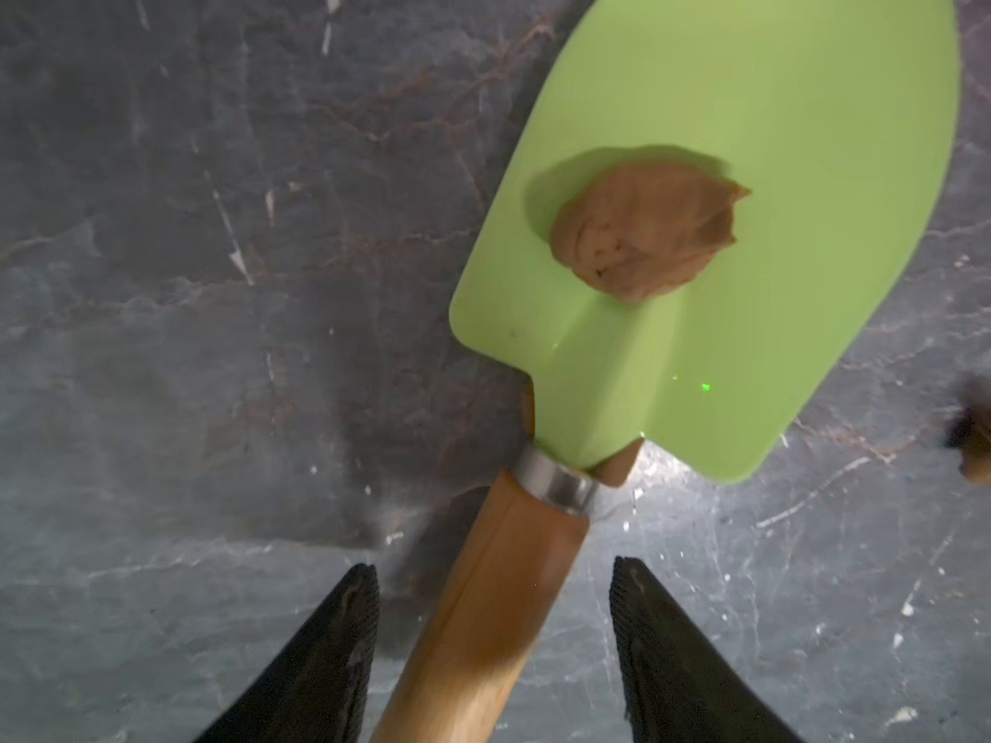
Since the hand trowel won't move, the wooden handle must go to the right in the image to meet it.
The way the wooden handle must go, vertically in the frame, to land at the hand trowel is up.
